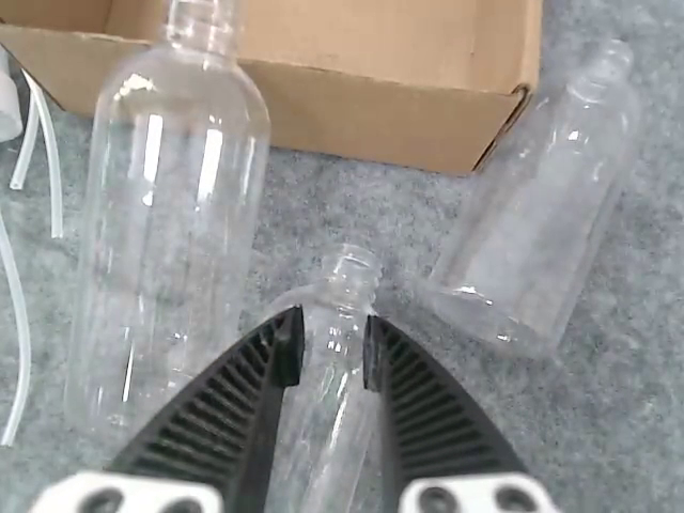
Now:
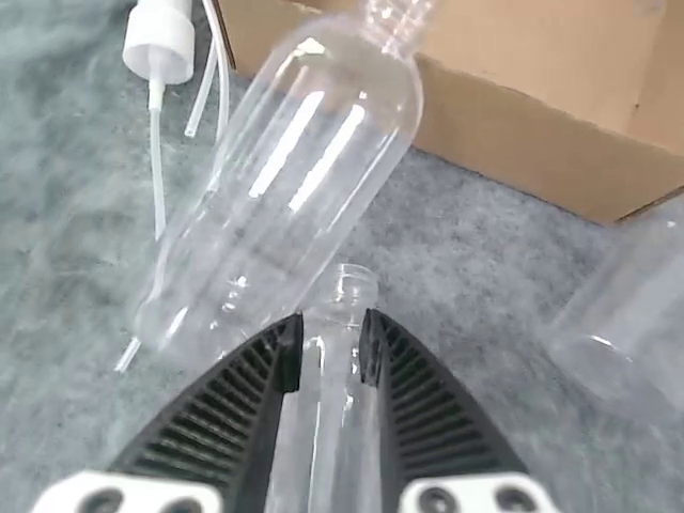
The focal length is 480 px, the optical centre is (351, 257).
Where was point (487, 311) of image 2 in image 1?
[372, 288]
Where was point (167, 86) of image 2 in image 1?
[3, 144]
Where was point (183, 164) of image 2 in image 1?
[33, 218]
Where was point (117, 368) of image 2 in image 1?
[3, 442]
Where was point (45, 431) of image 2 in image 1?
out of view
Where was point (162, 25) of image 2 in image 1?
out of view
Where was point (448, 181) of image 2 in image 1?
[307, 170]
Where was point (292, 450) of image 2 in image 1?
hidden
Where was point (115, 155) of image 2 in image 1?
out of view
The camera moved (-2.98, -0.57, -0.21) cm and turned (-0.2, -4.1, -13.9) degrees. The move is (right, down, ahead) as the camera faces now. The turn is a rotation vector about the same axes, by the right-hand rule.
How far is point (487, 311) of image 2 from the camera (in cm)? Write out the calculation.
Same point in image 1: (372, 288)
Lens distortion: small
With the camera's turn undone = (372, 288) rotated by (0.2, 4.1, 13.9) degrees = (398, 295)
Shift in x = 398 − 487 = -89 px
Pixels from centre = 398 − 351 = 47 px
Depth = (focal length × move right − pixels from centre × move ahead) ÷ shift = (480 × (-2.98) − 47 × (-0.21)) ÷ (-89) = (-1430.4 − (-9.87)) ÷ (-89) = -1420.53 ÷ (-89) = 16.0 cm
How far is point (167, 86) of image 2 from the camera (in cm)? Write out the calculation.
Same point in image 1: (3, 144)
Lens distortion: small
With the camera's turn undone = (3, 144) rotated by (0.2, 4.1, 13.9) degrees = (87, 75)
Shift in x = 87 − 167 = -80 px
Pixels from centre = 87 − 351 = -264 px
Depth = (focal length × move right − pixels from centre × move ahead) ÷ shift = (480 × (-2.98) − (-264) × (-0.21)) ÷ (-80) = (-1430.4 − 55.44) ÷ (-80) = -1485.84 ÷ (-80) = 18.6 cm
